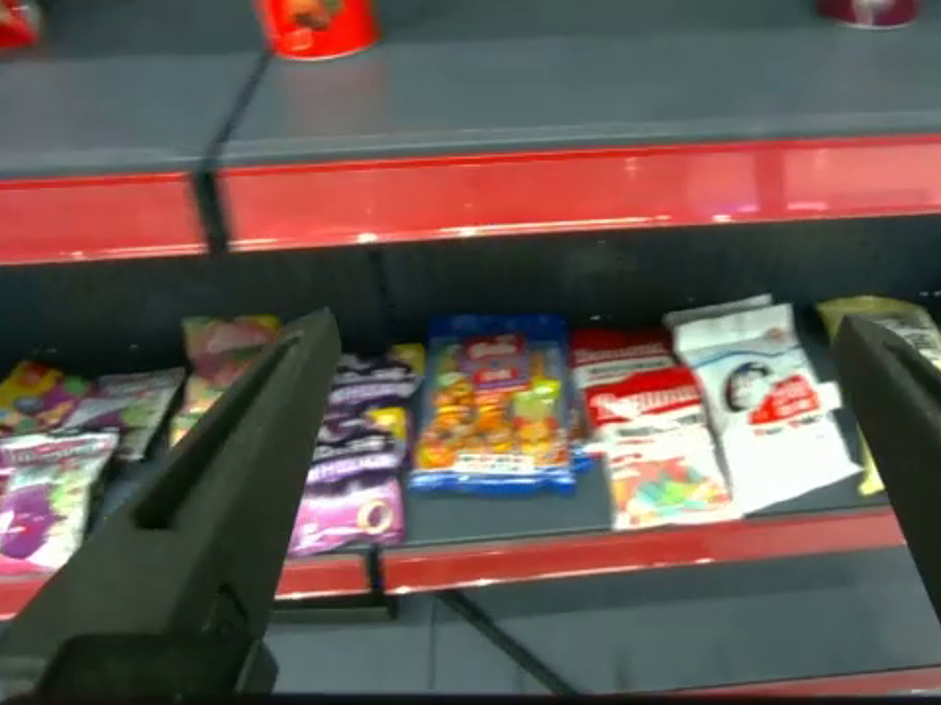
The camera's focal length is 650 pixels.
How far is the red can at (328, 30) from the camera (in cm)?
39.0
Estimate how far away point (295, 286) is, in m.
0.73
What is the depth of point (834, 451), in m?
0.66
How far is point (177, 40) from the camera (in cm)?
43.1
